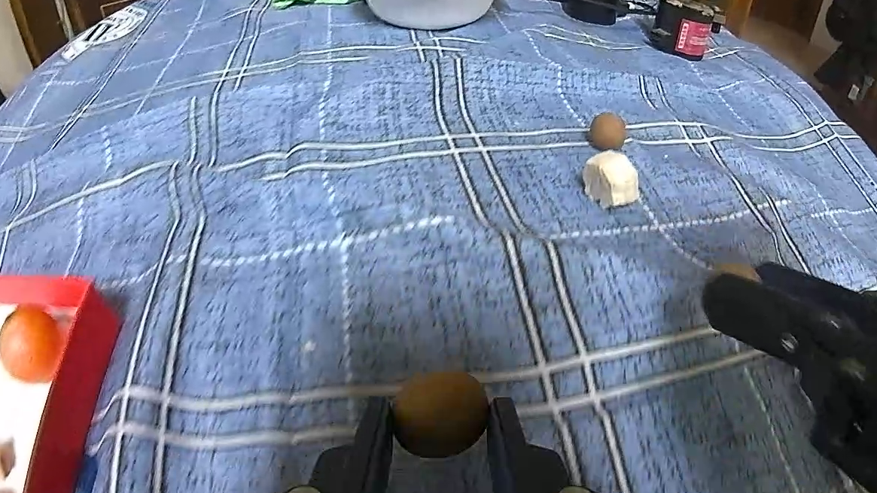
Prompt: Which is nearer to us in this shot, the black-and-pink can @ <686, 31> or the white chunk @ <612, 180>?
[a] the white chunk
[b] the black-and-pink can
Response: [a] the white chunk

Prompt: Which has the larger depth value, the brown round fruit @ <441, 412> or the blue checked tablecloth @ <309, 204>?
[a] the brown round fruit
[b] the blue checked tablecloth
Response: [b] the blue checked tablecloth

Prompt: Who is nearer to the camera, the red-rimmed tray @ <68, 354> or the white bowl @ <437, 1>?
[a] the red-rimmed tray
[b] the white bowl
Response: [a] the red-rimmed tray

